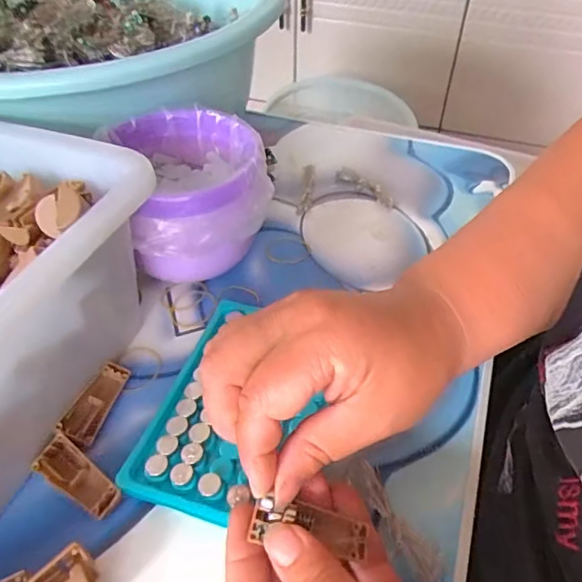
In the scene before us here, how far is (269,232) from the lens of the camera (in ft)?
1.34

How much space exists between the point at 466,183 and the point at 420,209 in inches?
2.47

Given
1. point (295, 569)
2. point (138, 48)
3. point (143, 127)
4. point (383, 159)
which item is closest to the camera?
point (295, 569)

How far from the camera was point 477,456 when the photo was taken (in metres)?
0.27

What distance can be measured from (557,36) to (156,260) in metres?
1.13

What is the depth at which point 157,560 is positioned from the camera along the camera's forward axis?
0.24 m

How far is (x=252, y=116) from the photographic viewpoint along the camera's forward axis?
0.54 meters

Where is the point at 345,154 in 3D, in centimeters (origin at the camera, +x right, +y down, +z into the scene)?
(5.3, -13.2, 49.2)

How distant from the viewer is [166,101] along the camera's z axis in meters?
0.37

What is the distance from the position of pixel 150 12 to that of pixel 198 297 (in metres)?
0.29

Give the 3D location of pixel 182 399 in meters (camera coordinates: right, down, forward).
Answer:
(-0.060, 0.061, 0.285)

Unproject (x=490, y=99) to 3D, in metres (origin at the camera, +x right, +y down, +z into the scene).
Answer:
(0.476, -0.456, 1.207)

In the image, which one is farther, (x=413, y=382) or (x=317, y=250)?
(x=317, y=250)

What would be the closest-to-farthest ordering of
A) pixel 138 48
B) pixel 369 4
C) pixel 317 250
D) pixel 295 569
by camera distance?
pixel 295 569, pixel 317 250, pixel 138 48, pixel 369 4

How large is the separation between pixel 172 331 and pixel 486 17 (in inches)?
43.25

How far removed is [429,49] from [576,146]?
1.12m

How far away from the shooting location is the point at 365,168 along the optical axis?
0.47m

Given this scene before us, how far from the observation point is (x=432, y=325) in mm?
223

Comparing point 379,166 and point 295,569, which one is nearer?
point 295,569

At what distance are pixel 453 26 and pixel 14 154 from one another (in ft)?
3.78

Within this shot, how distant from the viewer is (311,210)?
1.408 feet

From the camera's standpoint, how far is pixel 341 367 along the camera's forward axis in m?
0.20

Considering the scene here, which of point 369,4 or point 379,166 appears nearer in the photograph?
point 379,166
